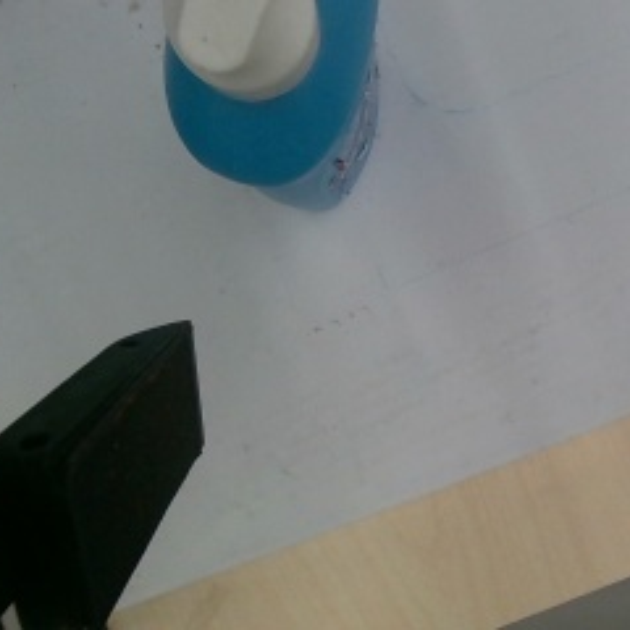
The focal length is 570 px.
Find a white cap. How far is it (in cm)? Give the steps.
Pixel: (242, 40)
Endpoints: (177, 49), (316, 49)
Size in the image = 316 - 177 = 139 px
Physical size: about 3.2 cm
Depth = focal length * physical size / size in the image = 570 * 3.2 / 139 = 13.1 cm
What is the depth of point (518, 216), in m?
0.32
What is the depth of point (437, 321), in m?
0.33
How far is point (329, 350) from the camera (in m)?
0.33
